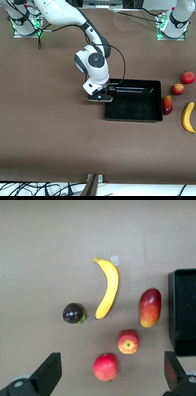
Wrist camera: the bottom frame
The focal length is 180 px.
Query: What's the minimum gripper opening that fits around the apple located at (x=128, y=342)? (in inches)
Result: about 2.5 in
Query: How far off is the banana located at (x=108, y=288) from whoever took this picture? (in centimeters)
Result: about 52.5 cm
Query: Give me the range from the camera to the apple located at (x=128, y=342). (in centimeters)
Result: about 51.3 cm
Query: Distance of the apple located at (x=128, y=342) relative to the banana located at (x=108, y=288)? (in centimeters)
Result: about 17.0 cm
